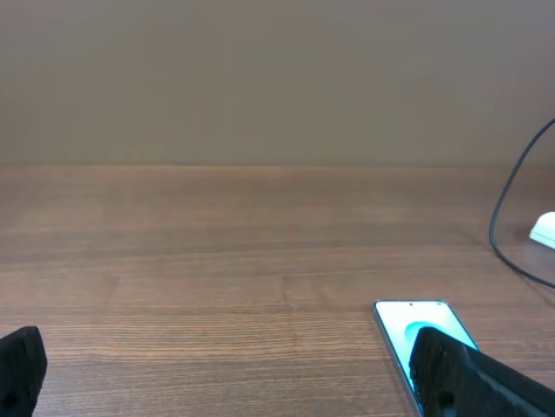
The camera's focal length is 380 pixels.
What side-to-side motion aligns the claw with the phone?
Maybe 15.2 centimetres right.
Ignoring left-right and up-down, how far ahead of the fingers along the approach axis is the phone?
19.3 centimetres forward.
